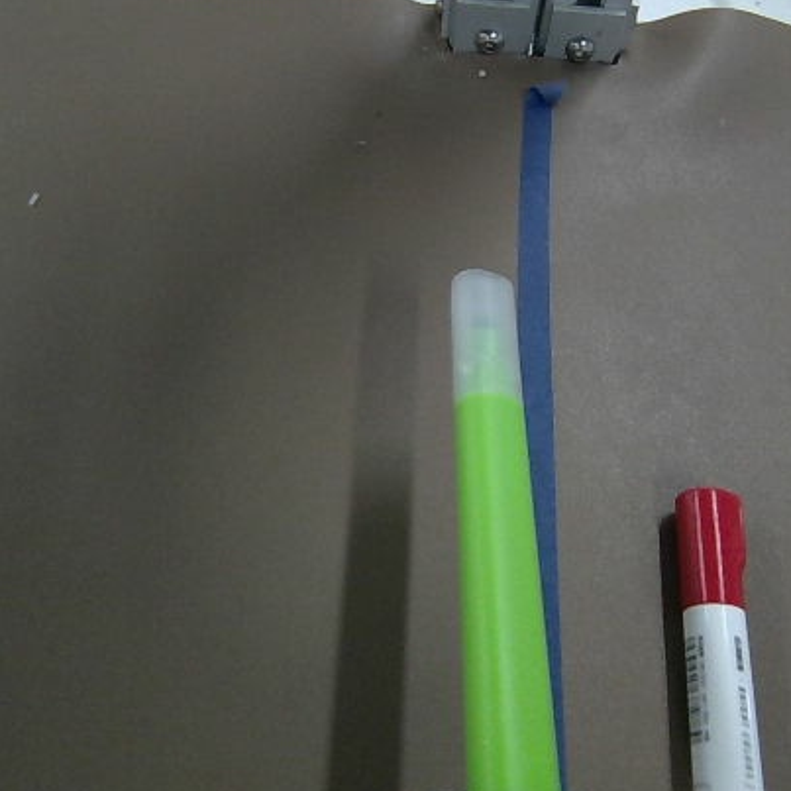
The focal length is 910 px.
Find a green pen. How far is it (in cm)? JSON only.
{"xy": [511, 744], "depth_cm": 14.6}
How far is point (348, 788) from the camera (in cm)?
20.6
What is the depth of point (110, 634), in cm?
22.1
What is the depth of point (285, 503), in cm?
24.1
